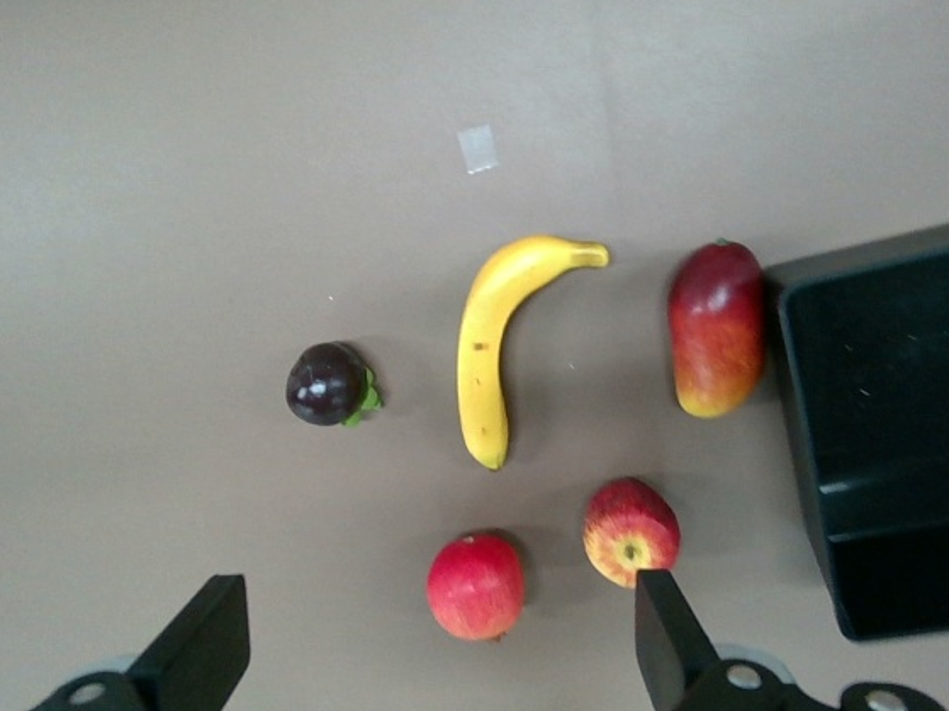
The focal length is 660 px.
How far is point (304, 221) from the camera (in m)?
0.503
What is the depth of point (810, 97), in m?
0.426
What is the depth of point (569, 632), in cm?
56.2
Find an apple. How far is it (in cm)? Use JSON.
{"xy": [630, 526], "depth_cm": 45.8}
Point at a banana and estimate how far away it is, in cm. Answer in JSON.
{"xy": [522, 267], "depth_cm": 45.7}
